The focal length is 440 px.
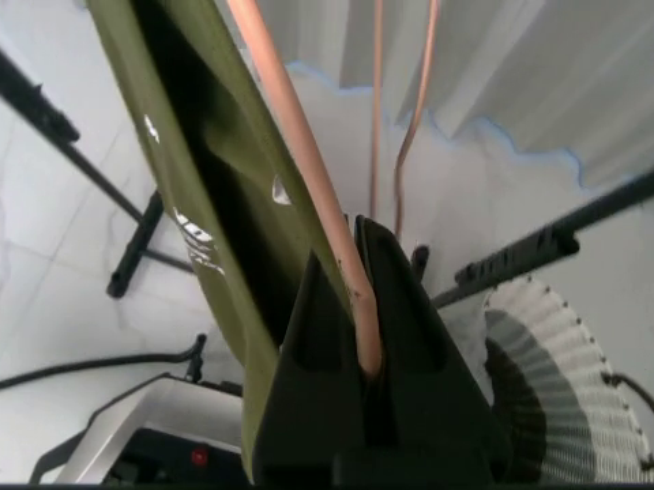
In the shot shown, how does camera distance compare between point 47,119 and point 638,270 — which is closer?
point 47,119

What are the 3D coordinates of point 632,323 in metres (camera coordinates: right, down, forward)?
(0.830, 0.213, 1.205)

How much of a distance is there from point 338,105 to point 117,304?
2.686ft

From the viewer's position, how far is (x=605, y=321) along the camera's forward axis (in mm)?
1200

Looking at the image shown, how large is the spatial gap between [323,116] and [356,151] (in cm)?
14.4

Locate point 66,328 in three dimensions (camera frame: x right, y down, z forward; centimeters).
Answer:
(-65.6, 21.1, 107.9)

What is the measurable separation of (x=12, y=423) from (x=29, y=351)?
0.553 ft

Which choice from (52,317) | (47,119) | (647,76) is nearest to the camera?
(47,119)

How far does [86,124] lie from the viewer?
121.7cm

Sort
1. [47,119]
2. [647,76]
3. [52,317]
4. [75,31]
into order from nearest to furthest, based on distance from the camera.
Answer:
[47,119] → [647,76] → [52,317] → [75,31]

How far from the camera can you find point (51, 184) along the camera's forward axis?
3.832ft

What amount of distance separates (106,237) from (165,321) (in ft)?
0.916

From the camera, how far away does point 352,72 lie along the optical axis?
121.7 centimetres

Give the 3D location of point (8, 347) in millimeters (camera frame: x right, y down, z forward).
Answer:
(-789, 255, 1055)

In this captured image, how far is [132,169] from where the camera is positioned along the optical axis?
1197mm

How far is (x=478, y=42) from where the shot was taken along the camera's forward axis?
0.977m

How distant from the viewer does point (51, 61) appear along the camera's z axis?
1258mm

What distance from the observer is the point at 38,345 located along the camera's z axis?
1.064 meters

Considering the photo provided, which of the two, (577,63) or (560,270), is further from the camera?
(560,270)

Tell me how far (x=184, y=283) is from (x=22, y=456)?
0.542m

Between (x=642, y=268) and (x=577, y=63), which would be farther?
(x=642, y=268)

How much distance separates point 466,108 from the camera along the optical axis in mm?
1140

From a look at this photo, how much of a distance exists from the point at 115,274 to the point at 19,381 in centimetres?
33.9
